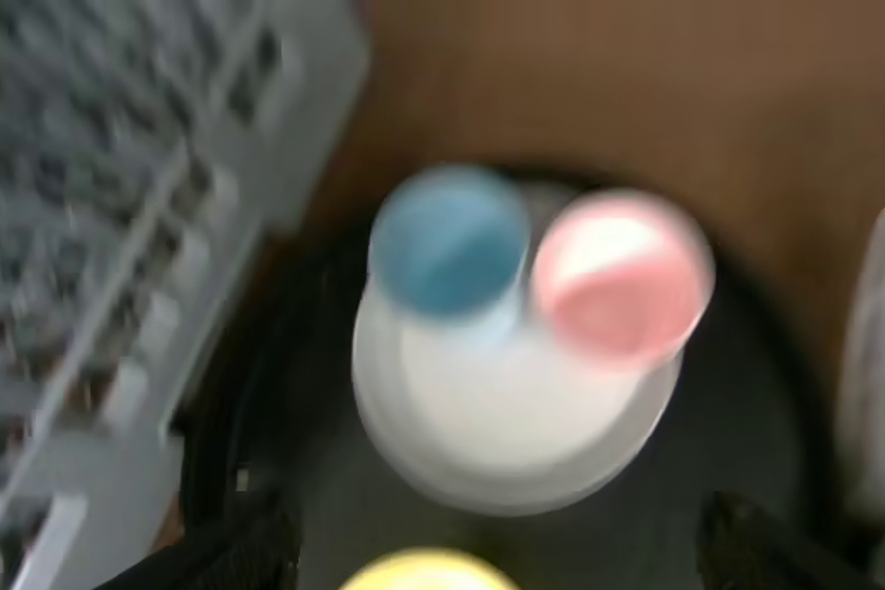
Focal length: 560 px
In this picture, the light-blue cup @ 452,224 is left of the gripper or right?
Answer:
left
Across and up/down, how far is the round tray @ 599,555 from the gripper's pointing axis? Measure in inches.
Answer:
2.2 in to the right, then 6.8 in down
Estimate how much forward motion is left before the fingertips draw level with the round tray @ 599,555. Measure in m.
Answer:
about 0.142 m
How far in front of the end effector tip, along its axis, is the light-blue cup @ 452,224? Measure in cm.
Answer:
about 21.3 cm
